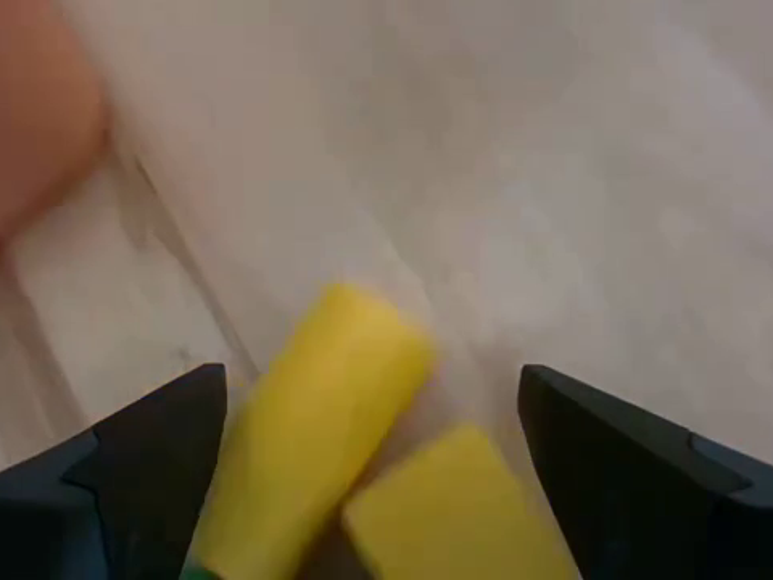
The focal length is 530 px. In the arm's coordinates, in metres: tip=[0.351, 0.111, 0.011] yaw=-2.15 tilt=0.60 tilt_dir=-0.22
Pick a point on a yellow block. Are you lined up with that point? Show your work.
Yellow block: at (350, 368)
Spot straight below the gripper: (376, 380)
Offset right in the picture: about -0.005 m
Offset up in the picture: about 0.002 m
Picture right, in the arm's axes = (cos(yaw), sin(yaw)) = (cos(-2.15), sin(-2.15)) = (-0.547, -0.837)
Picture up, in the arm's axes = (-sin(yaw), cos(yaw)) = (0.837, -0.547)
Move = offset right * picture right + offset up * picture up = -0.005 * (-0.547, -0.837) + 0.002 * (0.837, -0.547) = (0.004, 0.003) m
Target = tip + move = (0.351, 0.111) + (0.004, 0.003) = (0.355, 0.114) m
Length of the move = sqrt(0.004^2 + 0.003^2) = 0.005 m
Lined up (within 0.02 m)? 0.005 < 0.02, so yes
